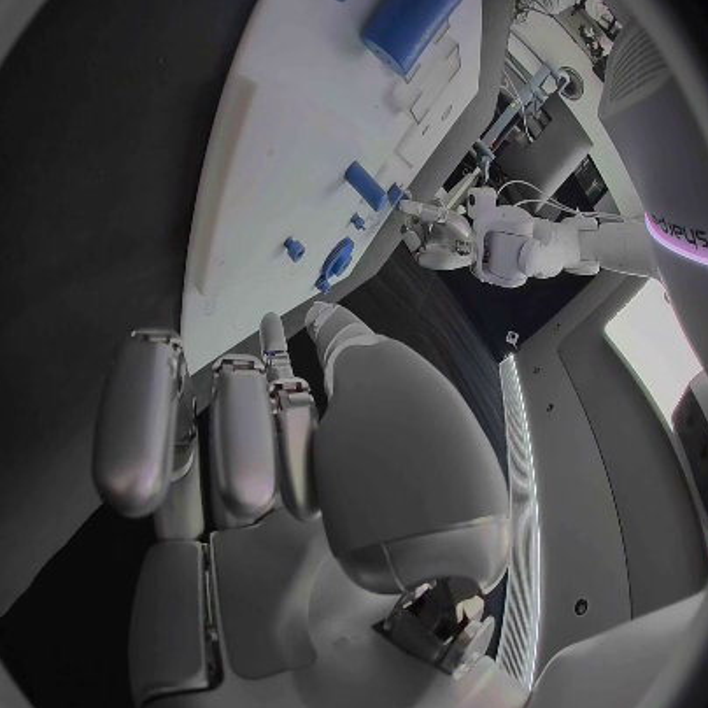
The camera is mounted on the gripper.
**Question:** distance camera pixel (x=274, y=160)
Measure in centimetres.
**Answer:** 10.4 centimetres.

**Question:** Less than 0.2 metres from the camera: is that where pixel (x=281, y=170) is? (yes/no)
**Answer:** Yes.

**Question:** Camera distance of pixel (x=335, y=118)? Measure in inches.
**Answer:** 4.7 inches.

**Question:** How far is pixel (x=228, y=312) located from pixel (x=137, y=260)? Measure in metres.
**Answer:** 0.108 metres.

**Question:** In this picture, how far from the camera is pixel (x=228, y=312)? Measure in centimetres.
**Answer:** 19.5 centimetres.

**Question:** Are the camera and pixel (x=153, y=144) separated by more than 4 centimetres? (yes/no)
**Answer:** Yes.

